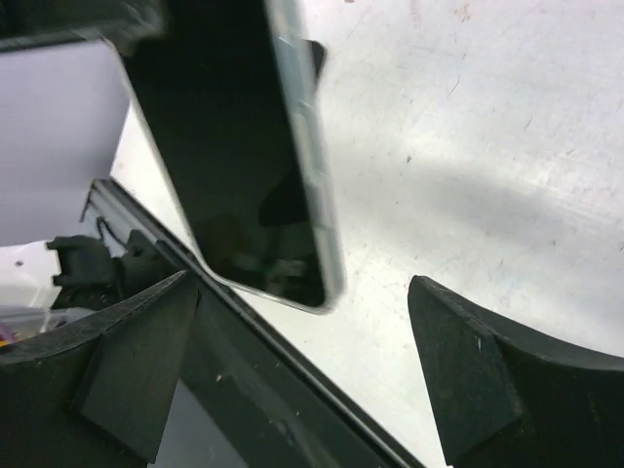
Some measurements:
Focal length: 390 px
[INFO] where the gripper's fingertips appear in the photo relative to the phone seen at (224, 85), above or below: below
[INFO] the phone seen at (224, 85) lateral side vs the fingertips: left
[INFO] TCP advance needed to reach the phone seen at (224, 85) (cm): 2.5
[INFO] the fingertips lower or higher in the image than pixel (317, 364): higher
